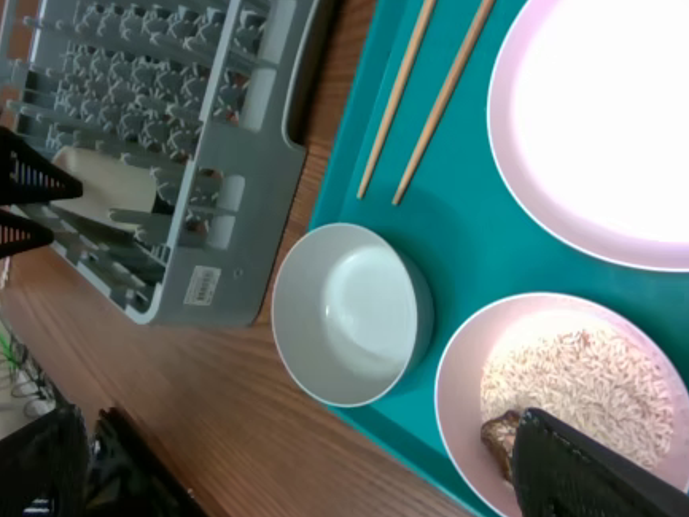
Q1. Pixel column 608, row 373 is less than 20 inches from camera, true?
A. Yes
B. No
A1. A

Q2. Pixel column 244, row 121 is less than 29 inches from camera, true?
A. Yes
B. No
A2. A

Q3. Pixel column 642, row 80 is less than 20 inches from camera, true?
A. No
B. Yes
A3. B

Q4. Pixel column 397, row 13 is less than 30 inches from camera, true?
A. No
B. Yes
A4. B

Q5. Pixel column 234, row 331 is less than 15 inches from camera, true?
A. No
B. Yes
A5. A

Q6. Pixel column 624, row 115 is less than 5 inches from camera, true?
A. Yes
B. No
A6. B

